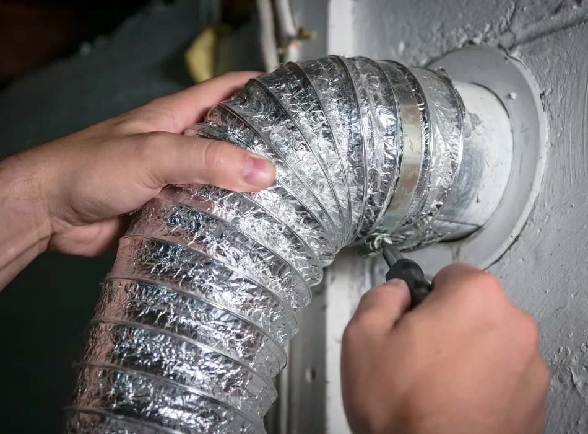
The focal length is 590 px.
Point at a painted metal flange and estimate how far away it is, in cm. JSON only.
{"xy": [523, 155], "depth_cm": 40.2}
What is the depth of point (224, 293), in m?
0.325
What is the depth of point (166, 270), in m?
0.325
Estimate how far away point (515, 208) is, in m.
0.401
